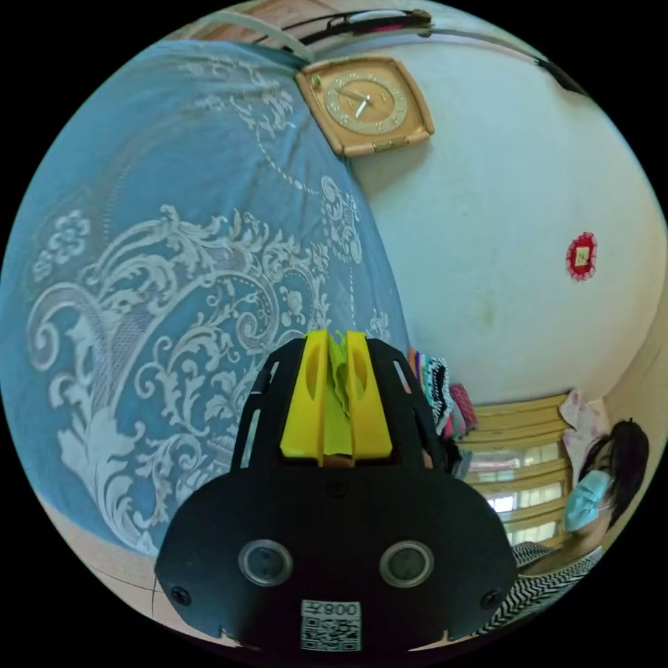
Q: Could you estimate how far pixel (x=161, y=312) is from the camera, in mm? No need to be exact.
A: 159 mm
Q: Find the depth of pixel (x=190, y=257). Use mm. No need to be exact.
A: 188 mm
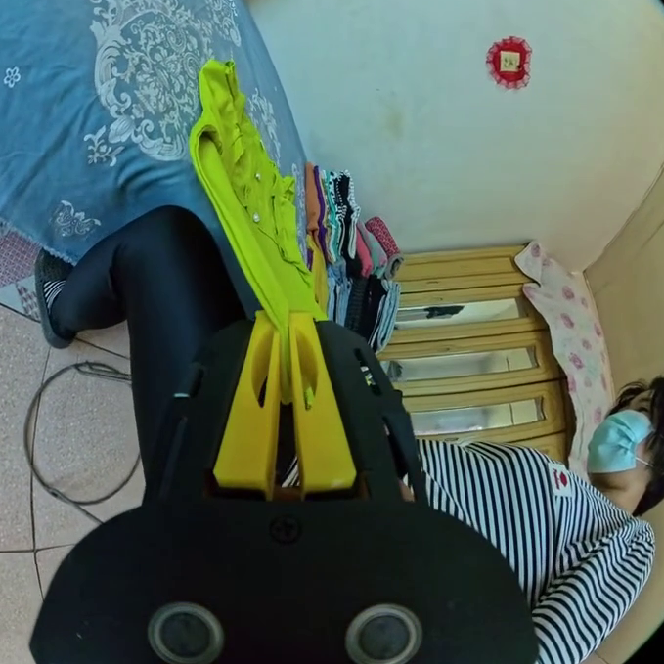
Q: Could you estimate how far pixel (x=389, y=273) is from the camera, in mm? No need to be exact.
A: 2279 mm
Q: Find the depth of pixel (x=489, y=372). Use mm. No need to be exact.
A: 2364 mm
